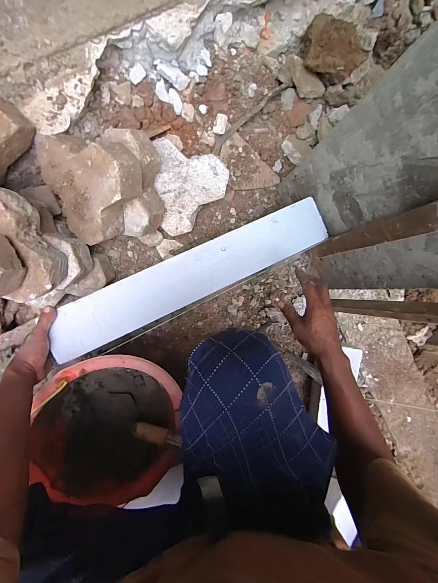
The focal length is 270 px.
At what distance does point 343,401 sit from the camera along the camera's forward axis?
1.346ft

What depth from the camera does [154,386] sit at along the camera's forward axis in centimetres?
57.1

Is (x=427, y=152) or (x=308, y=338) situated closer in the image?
(x=427, y=152)

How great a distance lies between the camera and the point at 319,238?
58.6cm

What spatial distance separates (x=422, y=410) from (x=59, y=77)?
1239mm

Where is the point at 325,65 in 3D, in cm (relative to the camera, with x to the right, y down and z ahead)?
(26.6, -56.5, 66.1)

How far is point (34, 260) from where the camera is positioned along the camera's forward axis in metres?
0.445

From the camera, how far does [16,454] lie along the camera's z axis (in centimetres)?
34.3

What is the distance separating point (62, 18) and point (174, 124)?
0.820 ft

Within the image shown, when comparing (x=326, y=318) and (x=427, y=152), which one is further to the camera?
(x=326, y=318)

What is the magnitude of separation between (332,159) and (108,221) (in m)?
0.443

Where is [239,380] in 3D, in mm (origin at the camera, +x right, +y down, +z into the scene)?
(21, 93, 275)

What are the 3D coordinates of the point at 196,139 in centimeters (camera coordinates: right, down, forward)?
(-5.6, -37.5, 65.6)

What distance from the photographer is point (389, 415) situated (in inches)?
31.44

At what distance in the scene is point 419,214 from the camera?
0.356m

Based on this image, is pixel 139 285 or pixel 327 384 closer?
pixel 327 384

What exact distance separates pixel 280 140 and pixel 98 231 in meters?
0.530

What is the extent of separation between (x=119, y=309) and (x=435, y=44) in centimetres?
57.3

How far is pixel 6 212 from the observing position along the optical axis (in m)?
0.428

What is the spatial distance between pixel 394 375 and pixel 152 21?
1060mm

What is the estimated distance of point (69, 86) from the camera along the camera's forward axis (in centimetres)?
49.7

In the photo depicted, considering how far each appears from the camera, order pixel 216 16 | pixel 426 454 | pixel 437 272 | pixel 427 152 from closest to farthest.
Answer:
1. pixel 427 152
2. pixel 437 272
3. pixel 216 16
4. pixel 426 454

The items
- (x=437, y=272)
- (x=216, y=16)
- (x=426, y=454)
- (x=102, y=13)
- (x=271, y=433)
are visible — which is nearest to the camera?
(x=271, y=433)
